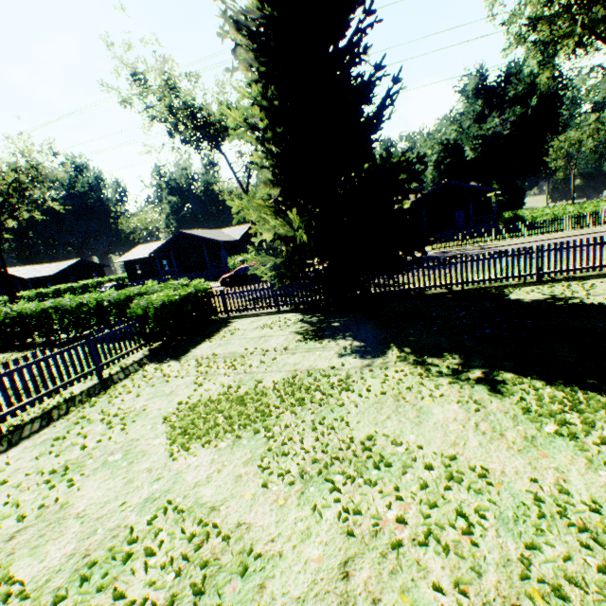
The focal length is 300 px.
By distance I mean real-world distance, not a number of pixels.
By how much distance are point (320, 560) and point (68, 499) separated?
350 cm

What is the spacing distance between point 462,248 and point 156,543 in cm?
2635

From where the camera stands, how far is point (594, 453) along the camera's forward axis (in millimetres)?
3402

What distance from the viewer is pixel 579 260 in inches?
421

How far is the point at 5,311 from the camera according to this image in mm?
15672

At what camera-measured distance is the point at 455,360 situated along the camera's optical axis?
241 inches

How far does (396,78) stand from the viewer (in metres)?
9.69

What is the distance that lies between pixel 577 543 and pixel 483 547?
2.47 ft

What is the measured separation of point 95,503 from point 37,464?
2014mm

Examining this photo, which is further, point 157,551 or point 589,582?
point 157,551

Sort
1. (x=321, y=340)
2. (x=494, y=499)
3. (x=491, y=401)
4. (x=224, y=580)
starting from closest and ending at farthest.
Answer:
(x=224, y=580)
(x=494, y=499)
(x=491, y=401)
(x=321, y=340)

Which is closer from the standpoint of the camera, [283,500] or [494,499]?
[494,499]

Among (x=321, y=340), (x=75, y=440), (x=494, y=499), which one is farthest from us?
(x=321, y=340)

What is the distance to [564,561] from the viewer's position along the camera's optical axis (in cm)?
244

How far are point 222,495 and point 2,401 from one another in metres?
8.49

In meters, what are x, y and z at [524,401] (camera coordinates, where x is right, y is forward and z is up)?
(3.27, 4.48, -1.46)

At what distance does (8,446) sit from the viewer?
5766mm

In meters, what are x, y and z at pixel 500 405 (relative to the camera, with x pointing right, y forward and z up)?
(2.92, 4.49, -1.52)

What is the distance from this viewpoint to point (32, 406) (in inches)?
275

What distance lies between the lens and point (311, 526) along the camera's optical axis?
122 inches

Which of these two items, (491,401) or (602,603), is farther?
(491,401)

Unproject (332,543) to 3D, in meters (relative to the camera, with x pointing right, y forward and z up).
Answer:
(0.29, 2.91, -2.30)

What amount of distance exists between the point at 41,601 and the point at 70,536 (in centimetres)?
76
